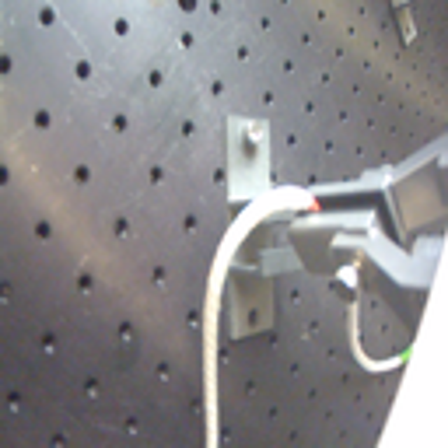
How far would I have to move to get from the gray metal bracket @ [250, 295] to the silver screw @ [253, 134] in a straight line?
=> 6.3 centimeters.
